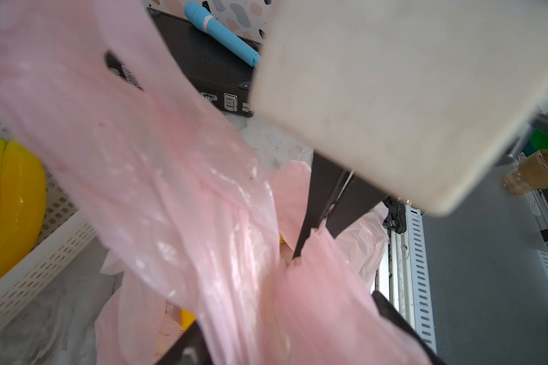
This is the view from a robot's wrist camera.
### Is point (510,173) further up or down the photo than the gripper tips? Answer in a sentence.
Point (510,173) is further up in the photo.

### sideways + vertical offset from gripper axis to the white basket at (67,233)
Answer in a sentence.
It's 24.8 cm to the left and 6.2 cm down in the gripper's frame.

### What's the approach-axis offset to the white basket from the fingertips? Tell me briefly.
Still 11.9 cm.

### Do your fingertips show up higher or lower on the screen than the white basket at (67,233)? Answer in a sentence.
The fingertips are lower in the photo.

